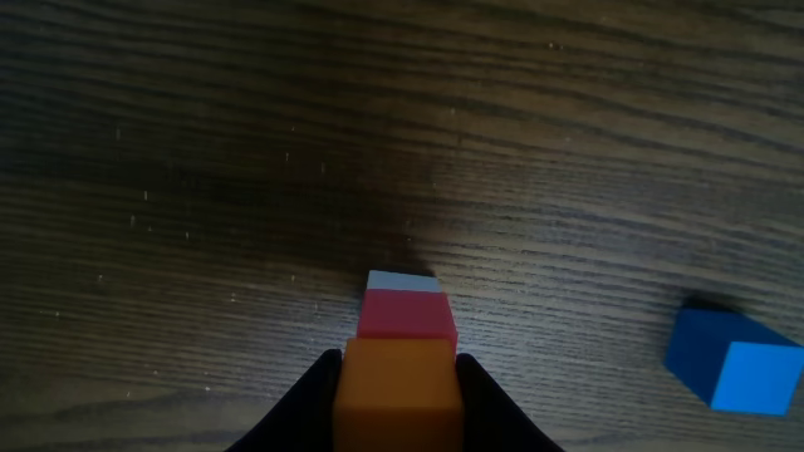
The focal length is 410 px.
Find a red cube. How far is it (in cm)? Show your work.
Position in the image: (407, 313)
Edge pixels: (362, 308), (452, 323)
Size in pixels = sqrt((452 - 362)^2 + (323 - 308)^2) = 91 px
True size: about 2.6 cm
Distance = focal length * true size / size in pixels = 410 * 2.6 / 91 = 11.7 cm
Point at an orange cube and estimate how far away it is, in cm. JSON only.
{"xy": [398, 401], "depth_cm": 8.0}
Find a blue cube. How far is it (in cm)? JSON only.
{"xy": [736, 362], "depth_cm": 13.4}
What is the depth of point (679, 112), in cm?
14.1
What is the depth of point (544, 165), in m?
0.14
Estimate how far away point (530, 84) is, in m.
0.14
